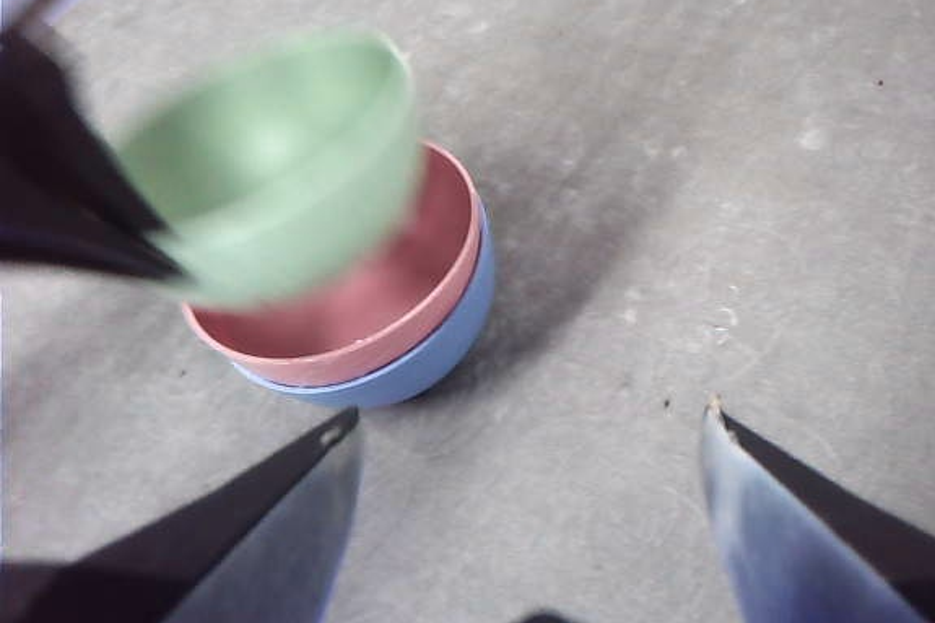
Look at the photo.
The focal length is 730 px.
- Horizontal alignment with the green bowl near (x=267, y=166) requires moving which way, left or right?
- Left
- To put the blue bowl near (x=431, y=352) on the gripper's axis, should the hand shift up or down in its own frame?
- Down
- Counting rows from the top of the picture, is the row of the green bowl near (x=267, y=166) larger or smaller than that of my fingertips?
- Smaller
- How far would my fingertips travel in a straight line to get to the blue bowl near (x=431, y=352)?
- About 208 mm
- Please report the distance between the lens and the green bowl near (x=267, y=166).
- About 378 mm
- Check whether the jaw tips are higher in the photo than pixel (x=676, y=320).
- No
